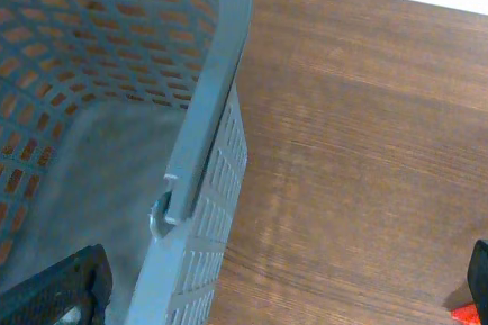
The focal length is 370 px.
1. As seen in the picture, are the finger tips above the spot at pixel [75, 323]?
Yes.
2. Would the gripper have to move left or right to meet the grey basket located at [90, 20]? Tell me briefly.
It's left for the grey basket.
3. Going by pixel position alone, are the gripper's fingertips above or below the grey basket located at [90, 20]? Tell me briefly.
The gripper's fingertips appear below the grey basket located at [90, 20] in the photo.
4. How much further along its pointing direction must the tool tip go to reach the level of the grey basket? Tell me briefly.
Roughly 25.6 cm ahead of the tips.
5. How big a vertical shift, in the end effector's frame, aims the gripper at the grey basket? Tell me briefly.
2.1 cm up in the wrist view.
